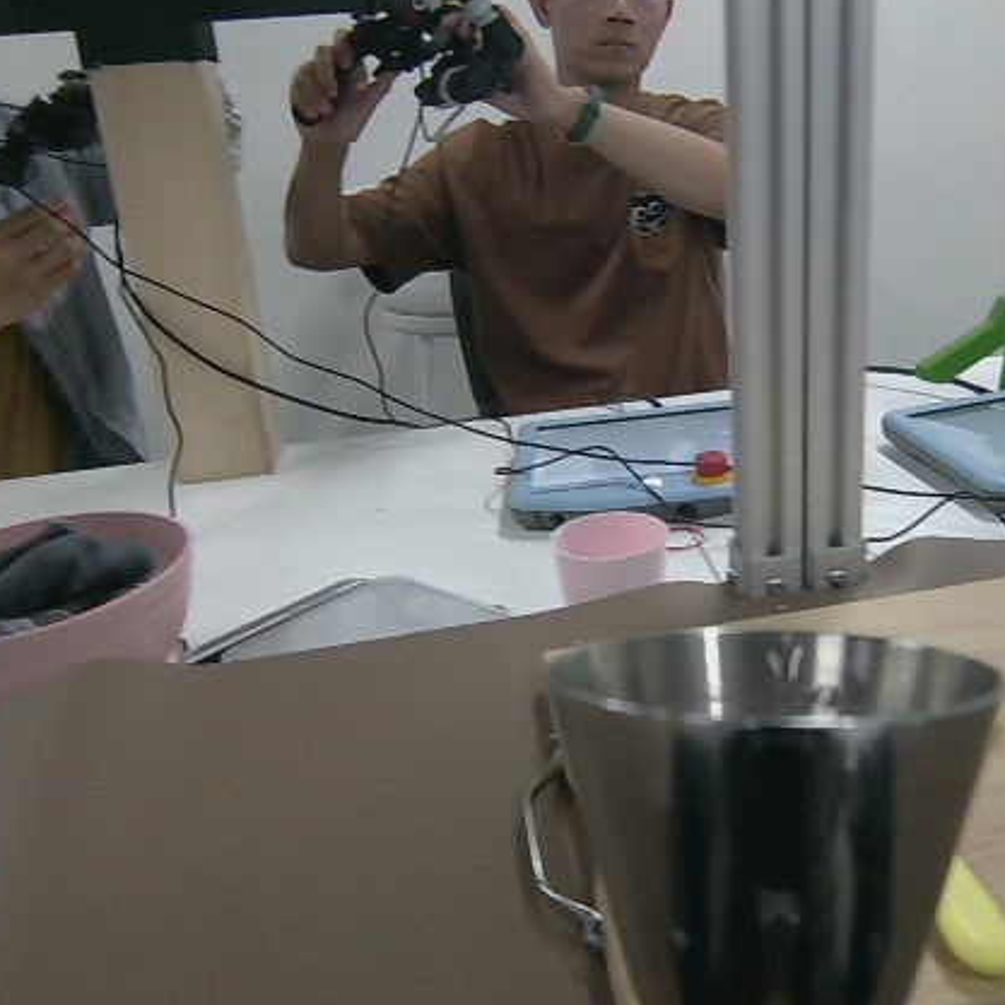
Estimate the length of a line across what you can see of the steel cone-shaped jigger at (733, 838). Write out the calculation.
True span ≈ 3.9 cm
Edge pixels: (586, 838), (955, 838)
Span in pixels = 955 - 586 = 369 px
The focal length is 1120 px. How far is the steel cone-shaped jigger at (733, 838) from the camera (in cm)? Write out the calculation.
Distance from the camera = focal length × true span / span in pixels = 1120 × 3.9 / 369 = 11.8 cm
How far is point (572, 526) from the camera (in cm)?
74.9
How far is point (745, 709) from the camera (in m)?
0.153
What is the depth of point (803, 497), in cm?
56.1
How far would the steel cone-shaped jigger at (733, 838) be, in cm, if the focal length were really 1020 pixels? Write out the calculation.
Distance from the camera = focal length × true span / span in pixels = 1020 × 3.9 / 369 = 10.8 cm
